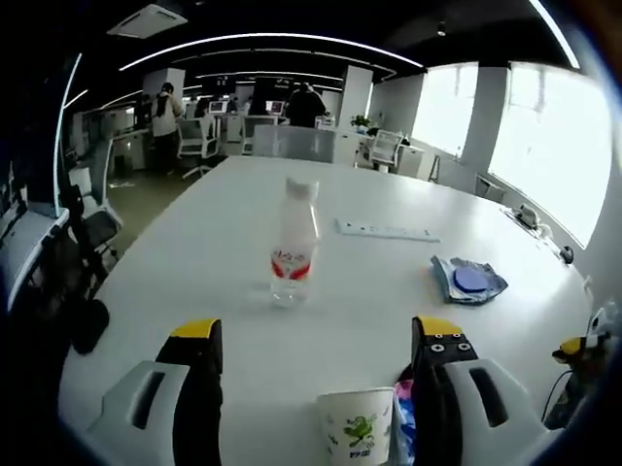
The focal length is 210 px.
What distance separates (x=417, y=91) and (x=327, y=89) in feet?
8.466

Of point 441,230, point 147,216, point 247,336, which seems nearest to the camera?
point 247,336

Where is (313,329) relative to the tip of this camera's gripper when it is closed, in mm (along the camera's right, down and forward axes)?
(-2, 80, 124)

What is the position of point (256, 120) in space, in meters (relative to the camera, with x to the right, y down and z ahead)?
(-0.768, -1.379, 2.245)

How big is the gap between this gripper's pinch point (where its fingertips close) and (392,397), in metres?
0.121

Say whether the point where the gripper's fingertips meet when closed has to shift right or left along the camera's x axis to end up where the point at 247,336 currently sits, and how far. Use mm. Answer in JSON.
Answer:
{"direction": "left", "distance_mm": 85}

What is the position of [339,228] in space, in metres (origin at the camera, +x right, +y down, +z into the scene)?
(0.052, -0.004, 0.467)

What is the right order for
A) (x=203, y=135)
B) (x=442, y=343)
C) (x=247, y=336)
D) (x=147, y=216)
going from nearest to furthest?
1. (x=442, y=343)
2. (x=247, y=336)
3. (x=147, y=216)
4. (x=203, y=135)

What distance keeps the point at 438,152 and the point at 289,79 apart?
9.336 feet

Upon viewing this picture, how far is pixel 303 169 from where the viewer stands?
2.702ft

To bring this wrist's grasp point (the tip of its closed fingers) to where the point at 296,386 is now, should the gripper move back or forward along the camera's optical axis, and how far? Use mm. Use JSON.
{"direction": "forward", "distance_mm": 53}

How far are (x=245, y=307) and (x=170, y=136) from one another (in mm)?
3118

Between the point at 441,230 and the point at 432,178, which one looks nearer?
the point at 441,230

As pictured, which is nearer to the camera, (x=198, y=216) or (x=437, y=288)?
(x=437, y=288)

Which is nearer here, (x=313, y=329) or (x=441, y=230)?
(x=313, y=329)

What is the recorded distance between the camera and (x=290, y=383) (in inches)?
7.06

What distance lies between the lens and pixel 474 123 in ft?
6.840

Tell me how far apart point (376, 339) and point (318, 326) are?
0.270 feet

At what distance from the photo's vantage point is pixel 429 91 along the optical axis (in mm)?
3137

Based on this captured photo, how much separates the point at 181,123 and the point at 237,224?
8.959ft

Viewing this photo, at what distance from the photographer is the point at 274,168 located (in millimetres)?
797

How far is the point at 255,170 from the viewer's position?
745mm

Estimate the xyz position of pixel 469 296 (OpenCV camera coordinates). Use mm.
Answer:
(303, 132, 308)

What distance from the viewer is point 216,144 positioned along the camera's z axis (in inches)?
100.85

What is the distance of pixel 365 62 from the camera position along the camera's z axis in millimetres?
3937

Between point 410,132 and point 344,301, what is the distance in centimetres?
477.4

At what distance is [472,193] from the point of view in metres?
1.288
